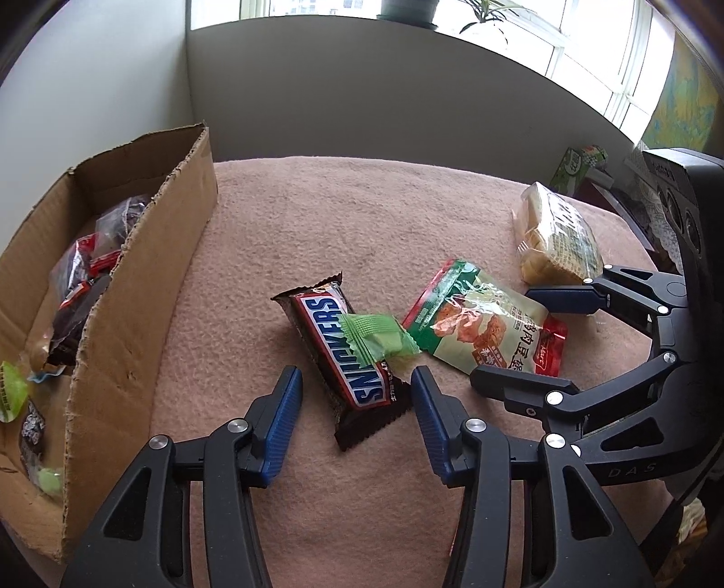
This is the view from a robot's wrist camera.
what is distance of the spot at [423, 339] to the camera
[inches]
Approx. 5.5 inches.
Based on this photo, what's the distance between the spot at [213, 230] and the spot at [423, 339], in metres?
Approx. 0.154 metres.
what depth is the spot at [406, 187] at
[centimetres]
Approx. 22.7 centimetres.
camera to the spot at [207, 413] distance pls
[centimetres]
Approx. 10.3 centimetres.
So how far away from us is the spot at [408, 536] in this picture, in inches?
Approx. 3.2 inches.
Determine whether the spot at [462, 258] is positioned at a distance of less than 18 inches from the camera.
Yes.
